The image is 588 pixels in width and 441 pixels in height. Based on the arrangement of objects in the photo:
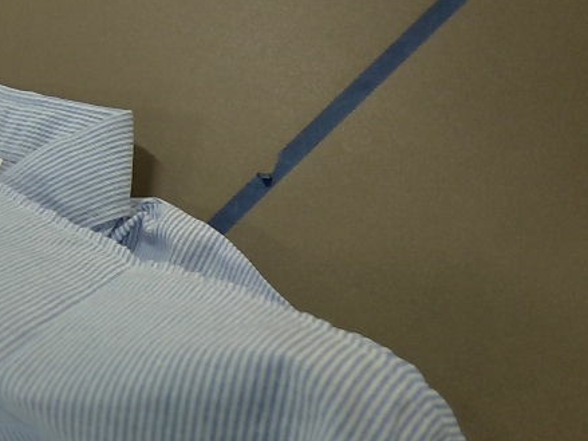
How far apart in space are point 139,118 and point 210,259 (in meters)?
0.091

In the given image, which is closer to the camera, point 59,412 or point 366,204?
point 59,412

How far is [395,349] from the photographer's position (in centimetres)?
22.2

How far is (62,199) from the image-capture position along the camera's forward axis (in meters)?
0.251

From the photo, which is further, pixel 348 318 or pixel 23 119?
pixel 23 119

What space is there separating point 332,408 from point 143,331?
0.063 metres

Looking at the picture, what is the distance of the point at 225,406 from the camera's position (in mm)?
165

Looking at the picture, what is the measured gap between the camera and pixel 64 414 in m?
0.174

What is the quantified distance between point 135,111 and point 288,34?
80mm

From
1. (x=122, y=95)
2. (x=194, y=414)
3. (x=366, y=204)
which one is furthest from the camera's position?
(x=122, y=95)

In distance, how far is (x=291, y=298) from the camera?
0.238 meters

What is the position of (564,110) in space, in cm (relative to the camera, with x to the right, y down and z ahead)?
(10.1, -4.1, 24.1)

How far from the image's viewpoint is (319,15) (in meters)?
0.287

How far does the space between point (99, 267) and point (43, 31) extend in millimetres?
181

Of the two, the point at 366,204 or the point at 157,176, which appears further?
the point at 157,176

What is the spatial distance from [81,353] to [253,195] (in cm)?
10.5

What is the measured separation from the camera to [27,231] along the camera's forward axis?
22.9 centimetres

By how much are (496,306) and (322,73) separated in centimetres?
12.3

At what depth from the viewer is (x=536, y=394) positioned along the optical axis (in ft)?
0.677

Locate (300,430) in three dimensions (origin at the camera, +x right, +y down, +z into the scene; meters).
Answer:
(0.002, 0.055, 0.160)

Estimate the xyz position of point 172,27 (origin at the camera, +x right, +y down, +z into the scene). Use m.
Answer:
(-0.060, -0.095, 0.308)

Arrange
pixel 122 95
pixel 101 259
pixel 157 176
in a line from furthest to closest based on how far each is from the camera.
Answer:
1. pixel 122 95
2. pixel 157 176
3. pixel 101 259

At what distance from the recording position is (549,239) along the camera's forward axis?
0.735 ft
